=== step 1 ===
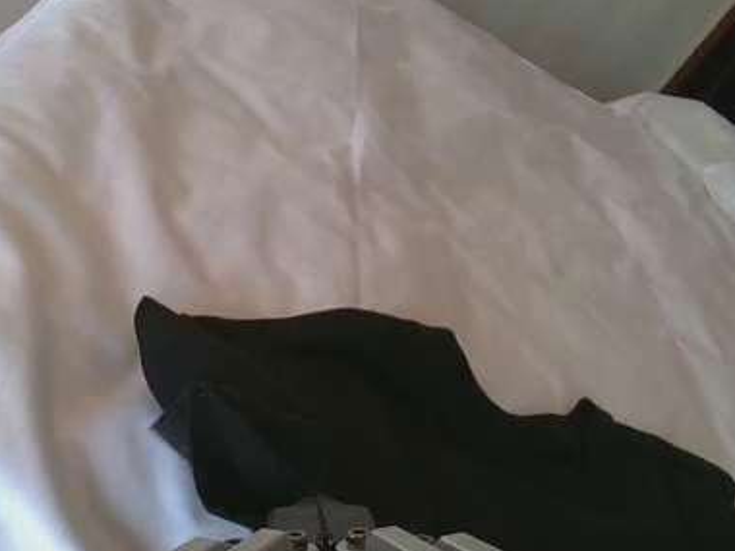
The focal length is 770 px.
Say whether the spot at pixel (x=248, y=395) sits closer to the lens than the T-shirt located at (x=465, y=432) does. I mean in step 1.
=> yep
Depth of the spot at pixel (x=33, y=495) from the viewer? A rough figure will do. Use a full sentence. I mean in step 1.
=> The spot at pixel (x=33, y=495) has a depth from the camera of 28 centimeters.
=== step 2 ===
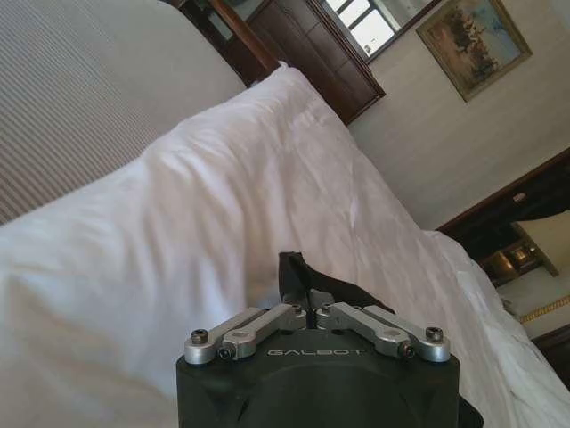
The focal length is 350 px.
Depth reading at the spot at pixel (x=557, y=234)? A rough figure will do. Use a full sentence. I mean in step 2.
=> The estimated depth of the spot at pixel (x=557, y=234) from the camera is 222 centimeters.
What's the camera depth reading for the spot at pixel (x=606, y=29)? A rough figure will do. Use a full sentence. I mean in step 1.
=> In camera coordinates, the spot at pixel (x=606, y=29) has a depth of 355 centimeters.
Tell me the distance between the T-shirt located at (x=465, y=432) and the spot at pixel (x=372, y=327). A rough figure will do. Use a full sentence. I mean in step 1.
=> The T-shirt located at (x=465, y=432) and the spot at pixel (x=372, y=327) sit about 9 centimeters from each other.
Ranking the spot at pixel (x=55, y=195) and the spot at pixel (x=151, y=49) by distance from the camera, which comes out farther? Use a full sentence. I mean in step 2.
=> As for the spot at pixel (x=55, y=195) and the spot at pixel (x=151, y=49), the farther away is the spot at pixel (x=151, y=49).
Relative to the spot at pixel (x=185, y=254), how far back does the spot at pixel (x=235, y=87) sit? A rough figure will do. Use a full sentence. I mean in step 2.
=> The spot at pixel (x=235, y=87) sits deeper in the scene than the spot at pixel (x=185, y=254), by 101 centimeters.
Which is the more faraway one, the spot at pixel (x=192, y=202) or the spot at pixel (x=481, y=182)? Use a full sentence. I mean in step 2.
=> Of the two, the spot at pixel (x=192, y=202) and the spot at pixel (x=481, y=182), the farther is the spot at pixel (x=481, y=182).
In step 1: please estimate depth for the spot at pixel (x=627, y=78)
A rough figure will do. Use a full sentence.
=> The scene depth at the spot at pixel (x=627, y=78) is 367 centimeters.
